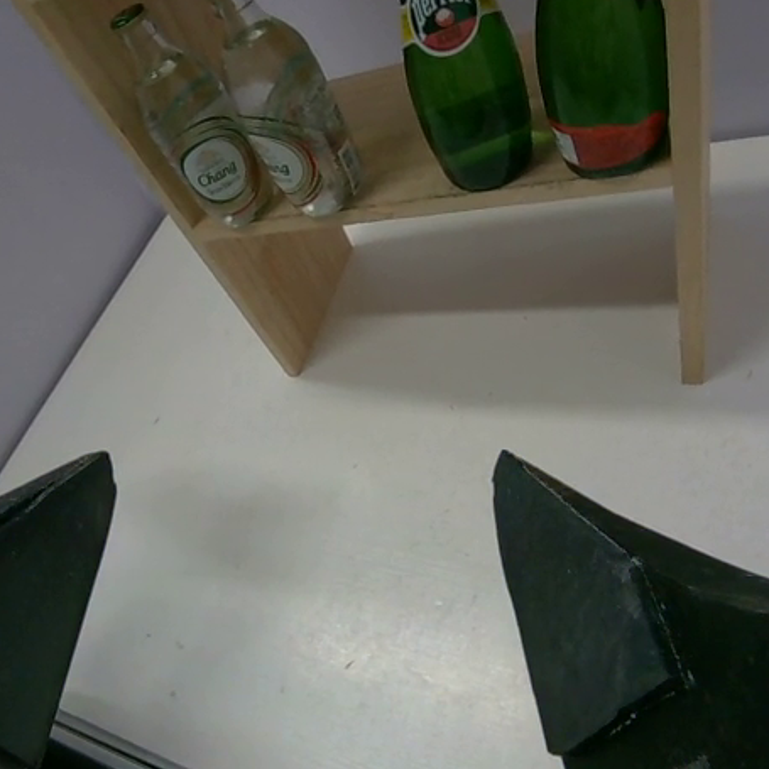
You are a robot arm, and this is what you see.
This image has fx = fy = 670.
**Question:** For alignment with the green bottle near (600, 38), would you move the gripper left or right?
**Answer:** right

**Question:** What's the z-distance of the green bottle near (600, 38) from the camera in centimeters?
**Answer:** 34.1

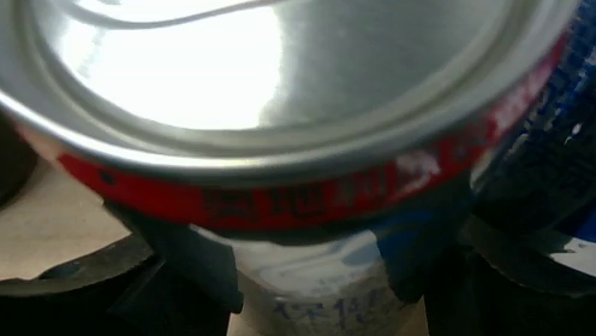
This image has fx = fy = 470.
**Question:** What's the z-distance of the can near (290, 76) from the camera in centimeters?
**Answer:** 5.3

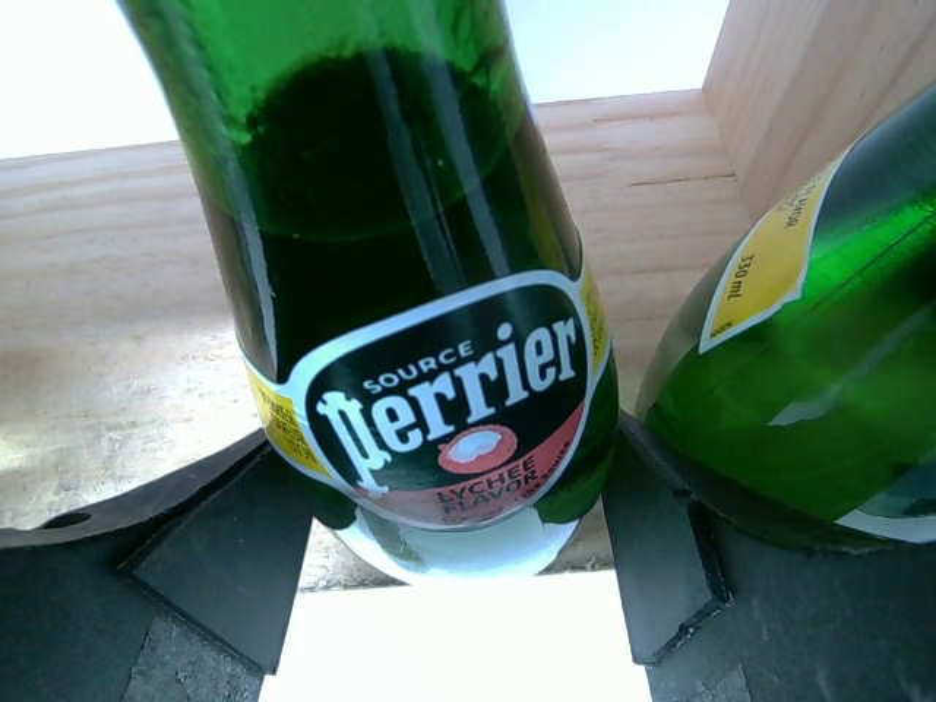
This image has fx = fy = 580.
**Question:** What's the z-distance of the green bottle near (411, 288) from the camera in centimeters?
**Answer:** 6.5

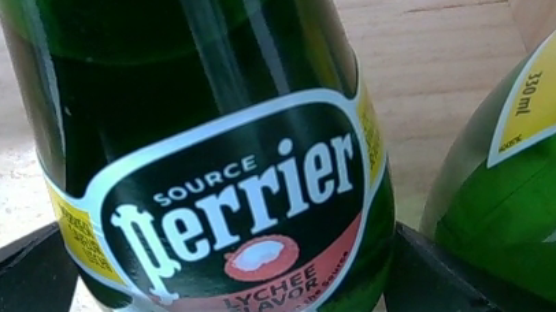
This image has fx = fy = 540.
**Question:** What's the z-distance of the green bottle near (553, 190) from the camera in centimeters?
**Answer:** 9.2

